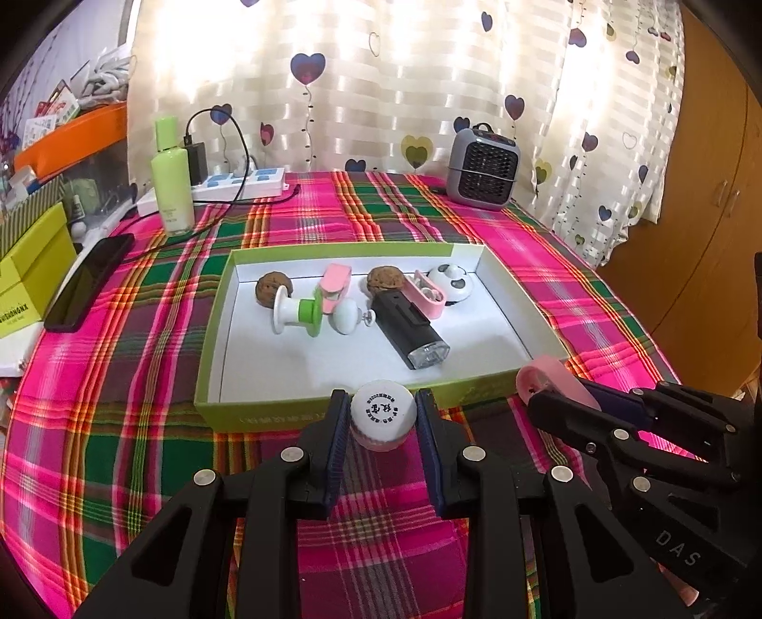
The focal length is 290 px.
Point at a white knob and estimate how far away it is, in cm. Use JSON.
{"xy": [343, 317], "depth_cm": 20.3}
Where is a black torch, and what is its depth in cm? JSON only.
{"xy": [410, 329], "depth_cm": 19.9}
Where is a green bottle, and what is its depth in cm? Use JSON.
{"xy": [171, 181], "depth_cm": 24.6}
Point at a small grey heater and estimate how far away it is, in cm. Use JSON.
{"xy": [484, 169], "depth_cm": 39.9}
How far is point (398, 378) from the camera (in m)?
0.20
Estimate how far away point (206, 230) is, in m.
0.31
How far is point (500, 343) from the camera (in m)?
0.23
